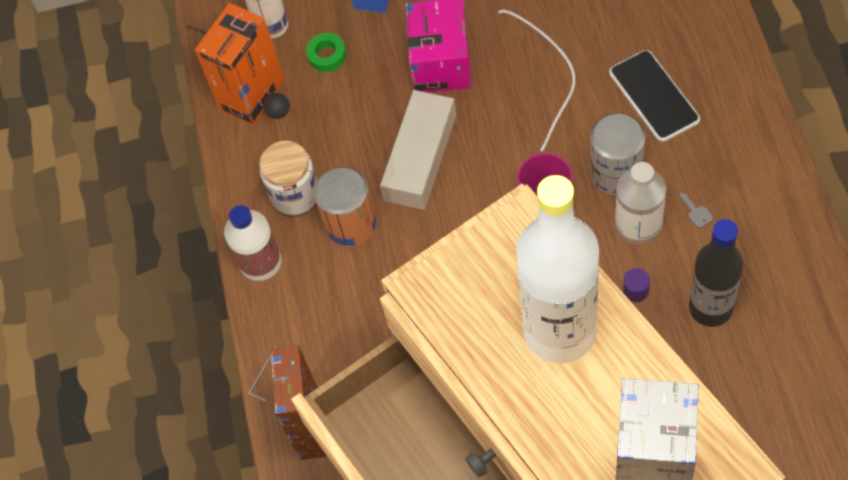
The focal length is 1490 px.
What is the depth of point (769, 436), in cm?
193.1
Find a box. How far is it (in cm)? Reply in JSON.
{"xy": [285, 388], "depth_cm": 182.9}
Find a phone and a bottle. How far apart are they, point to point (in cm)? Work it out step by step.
Phone: pixel (654, 95), depth ≈ 216.8 cm
Bottle: pixel (252, 243), depth ≈ 201.1 cm
Offset across the image ≈ 60.8 cm
Depth offset = 216.8 - 201.1 = 15.7 cm
Straight-line distance = sqrt(offset across the image^2 + depth offset^2) = sqrt(60.8^2 + 15.7^2) = 62.8 cm
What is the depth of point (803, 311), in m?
2.004
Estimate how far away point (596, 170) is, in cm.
207.1
